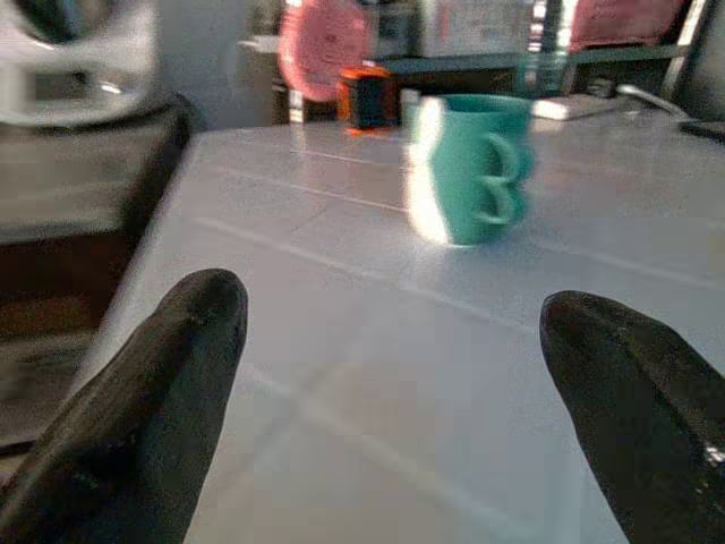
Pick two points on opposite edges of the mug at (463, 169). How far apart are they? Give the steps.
Actual span ≈ 8.2 cm
Edge pixels: (408, 169), (531, 169)
Apparent span = 531 − 408 = 123 px
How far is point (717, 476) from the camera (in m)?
0.055
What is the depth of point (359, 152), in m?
0.561
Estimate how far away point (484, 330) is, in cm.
23.7
